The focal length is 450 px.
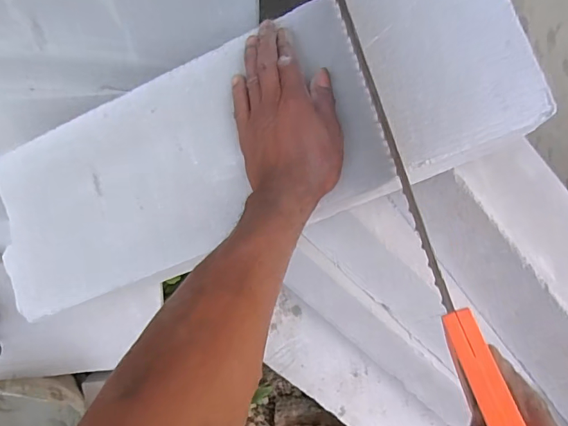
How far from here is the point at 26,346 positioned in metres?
0.69

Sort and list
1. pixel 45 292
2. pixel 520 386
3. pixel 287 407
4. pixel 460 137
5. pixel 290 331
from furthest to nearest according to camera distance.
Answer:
1. pixel 287 407
2. pixel 290 331
3. pixel 45 292
4. pixel 460 137
5. pixel 520 386

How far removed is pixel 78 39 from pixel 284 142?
0.32 metres

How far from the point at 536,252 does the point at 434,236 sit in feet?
0.38

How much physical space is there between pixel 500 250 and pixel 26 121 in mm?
635

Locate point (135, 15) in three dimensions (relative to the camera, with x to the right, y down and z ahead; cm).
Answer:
(-16.9, -22.4, 52.5)

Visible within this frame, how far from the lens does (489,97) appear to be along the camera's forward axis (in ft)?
1.34

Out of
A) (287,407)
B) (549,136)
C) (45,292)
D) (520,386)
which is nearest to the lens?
(520,386)

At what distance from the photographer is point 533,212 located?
55.4 cm

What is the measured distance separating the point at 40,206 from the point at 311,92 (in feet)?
1.08

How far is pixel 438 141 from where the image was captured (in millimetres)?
418

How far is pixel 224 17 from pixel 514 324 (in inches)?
19.99

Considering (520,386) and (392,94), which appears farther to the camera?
(392,94)

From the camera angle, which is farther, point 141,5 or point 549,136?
point 549,136

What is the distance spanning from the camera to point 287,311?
0.75 m

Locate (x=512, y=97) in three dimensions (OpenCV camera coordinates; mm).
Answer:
(202, -101, 405)

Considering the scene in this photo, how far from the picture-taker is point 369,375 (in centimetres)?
77.0

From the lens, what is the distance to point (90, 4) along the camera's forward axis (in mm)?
518

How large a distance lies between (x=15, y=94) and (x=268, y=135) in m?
0.39

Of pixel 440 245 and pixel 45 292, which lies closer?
pixel 45 292

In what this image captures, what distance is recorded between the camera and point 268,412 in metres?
0.92

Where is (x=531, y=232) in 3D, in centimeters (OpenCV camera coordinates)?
(29.6, 2.4, 53.8)

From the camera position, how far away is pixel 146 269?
475 millimetres
